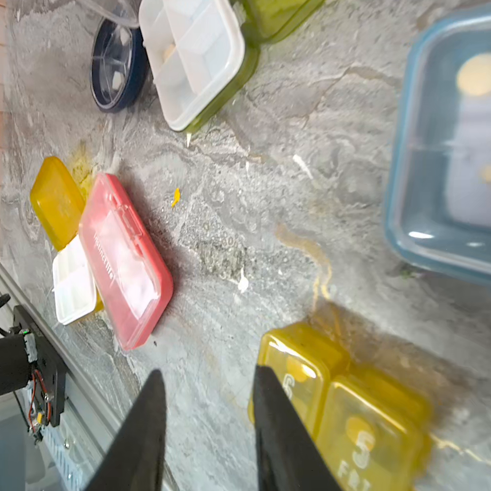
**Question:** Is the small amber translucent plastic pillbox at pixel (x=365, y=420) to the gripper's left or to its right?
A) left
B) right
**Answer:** B) right

